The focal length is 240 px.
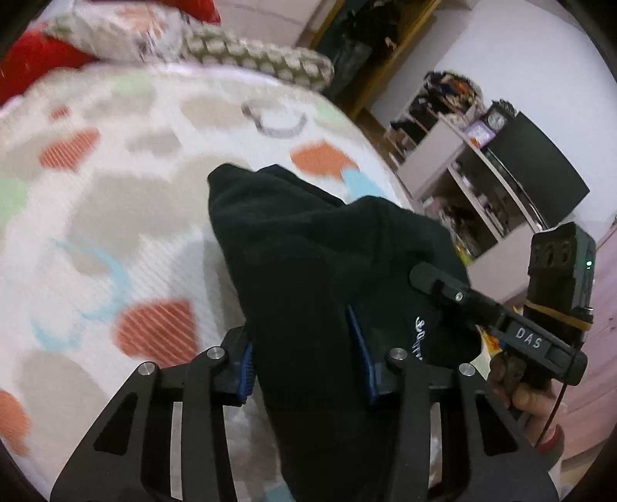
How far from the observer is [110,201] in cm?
16.0

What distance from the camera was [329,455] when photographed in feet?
0.22

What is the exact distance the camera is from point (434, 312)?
0.485 ft

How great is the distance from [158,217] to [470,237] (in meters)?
1.66

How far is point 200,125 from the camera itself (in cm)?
27.4

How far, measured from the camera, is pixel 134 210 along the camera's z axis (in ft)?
0.56

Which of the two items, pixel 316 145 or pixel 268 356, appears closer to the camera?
pixel 268 356

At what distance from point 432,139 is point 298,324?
1779mm

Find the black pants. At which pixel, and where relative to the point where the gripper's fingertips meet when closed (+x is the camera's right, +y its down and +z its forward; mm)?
(309, 247), offset (2, -37, -18)

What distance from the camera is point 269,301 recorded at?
0.328 ft

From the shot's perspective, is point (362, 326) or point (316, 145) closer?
point (362, 326)

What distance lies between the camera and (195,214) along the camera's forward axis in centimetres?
19.8

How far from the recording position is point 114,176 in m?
0.17

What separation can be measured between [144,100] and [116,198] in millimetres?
227

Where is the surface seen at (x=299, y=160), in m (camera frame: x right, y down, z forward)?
(-0.008, -0.129, 0.314)

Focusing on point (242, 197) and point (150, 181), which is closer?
point (242, 197)

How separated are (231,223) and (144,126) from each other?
0.26 m

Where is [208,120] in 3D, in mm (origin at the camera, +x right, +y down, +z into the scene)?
(-141, -192, 287)
